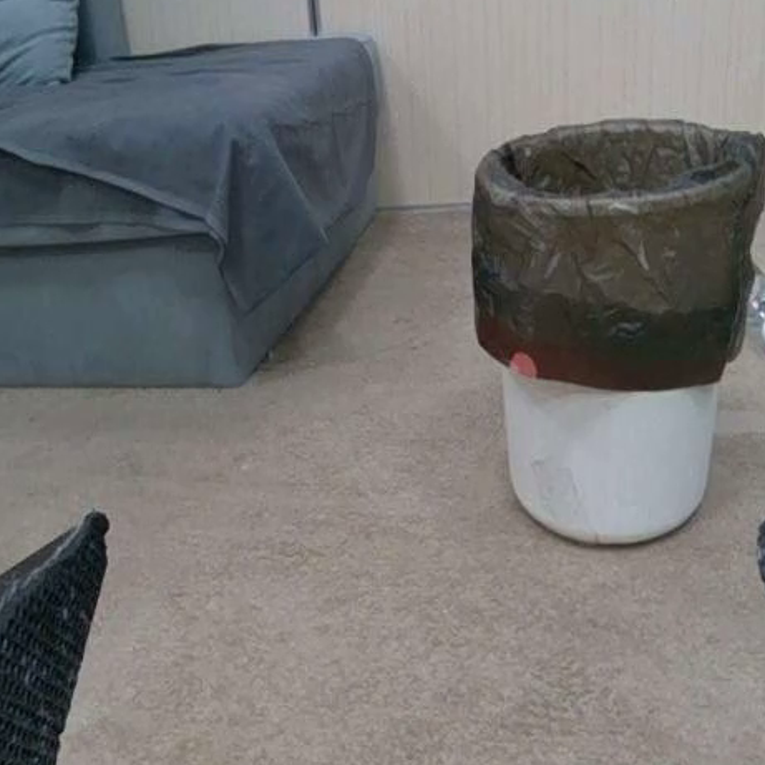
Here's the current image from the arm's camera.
Can you tell how far the trash bin is from the camera? Round it.

About 63 cm

10 cm: is the trash bin wider than that? True or false?

True

